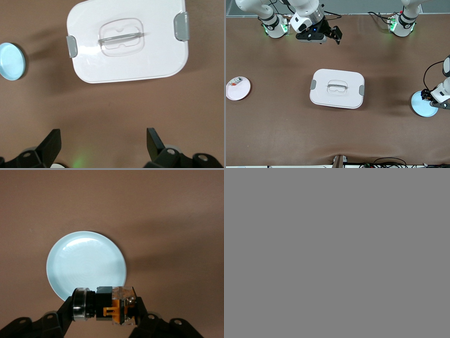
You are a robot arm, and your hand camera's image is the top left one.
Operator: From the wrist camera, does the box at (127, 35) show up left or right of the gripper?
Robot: Right.
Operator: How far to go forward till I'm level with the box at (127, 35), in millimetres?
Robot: 212 millimetres.
